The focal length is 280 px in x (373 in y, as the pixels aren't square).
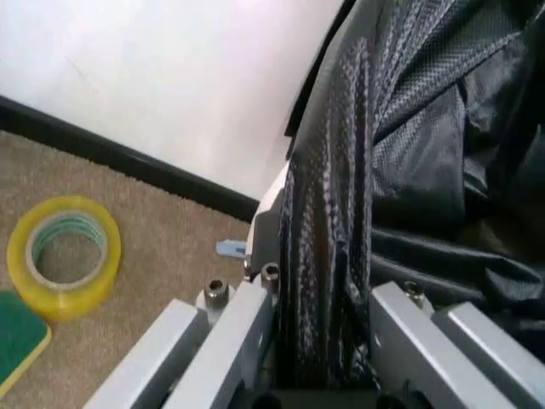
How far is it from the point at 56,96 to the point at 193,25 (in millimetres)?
222

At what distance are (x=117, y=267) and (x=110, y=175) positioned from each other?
5.36 inches

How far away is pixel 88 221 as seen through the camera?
0.393 metres

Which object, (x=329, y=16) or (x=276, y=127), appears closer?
(x=329, y=16)

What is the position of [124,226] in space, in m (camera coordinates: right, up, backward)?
(-0.235, -0.023, -0.443)

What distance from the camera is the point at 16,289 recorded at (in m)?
0.331

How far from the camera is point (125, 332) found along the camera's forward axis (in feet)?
1.270

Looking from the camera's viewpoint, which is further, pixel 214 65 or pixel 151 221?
pixel 151 221

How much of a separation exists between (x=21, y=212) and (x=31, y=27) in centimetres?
19.1

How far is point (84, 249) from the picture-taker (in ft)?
1.306

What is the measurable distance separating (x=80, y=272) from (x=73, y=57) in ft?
0.708

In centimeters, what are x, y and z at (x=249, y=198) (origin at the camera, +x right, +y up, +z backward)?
(-4.0, 1.3, -51.7)

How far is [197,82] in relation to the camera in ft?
1.211

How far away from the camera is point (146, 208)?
469 mm

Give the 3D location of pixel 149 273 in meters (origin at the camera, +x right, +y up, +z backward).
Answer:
(-0.191, -0.078, -0.432)

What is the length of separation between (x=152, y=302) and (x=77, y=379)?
111 mm

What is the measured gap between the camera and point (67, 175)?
431 millimetres

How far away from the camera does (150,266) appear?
0.437m

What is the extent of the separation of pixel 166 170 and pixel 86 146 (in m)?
0.123

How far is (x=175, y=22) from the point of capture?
31.9cm
